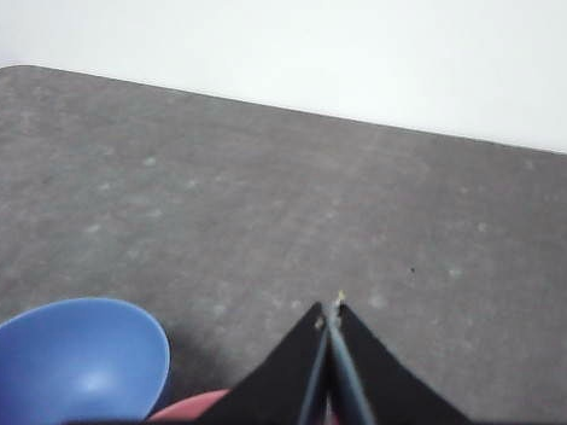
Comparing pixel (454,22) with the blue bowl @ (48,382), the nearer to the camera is the blue bowl @ (48,382).
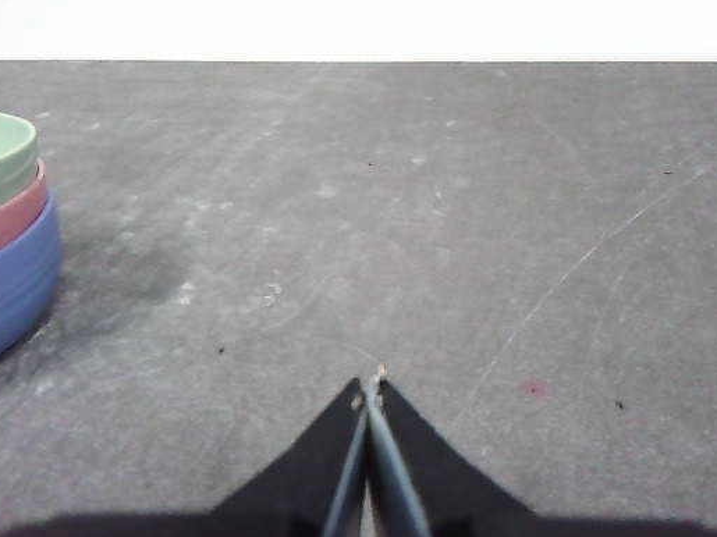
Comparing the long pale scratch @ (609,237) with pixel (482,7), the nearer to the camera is the long pale scratch @ (609,237).
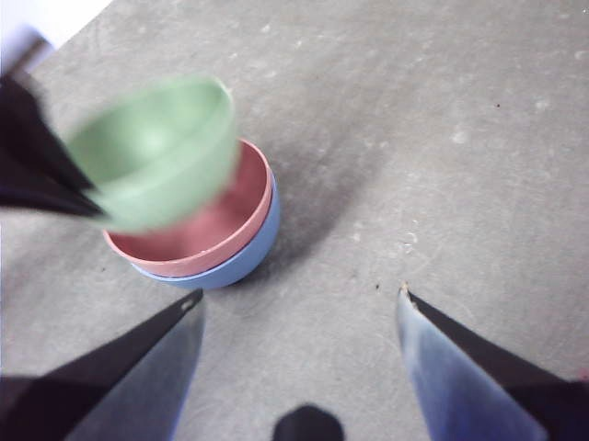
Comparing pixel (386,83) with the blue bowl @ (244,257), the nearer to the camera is the blue bowl @ (244,257).
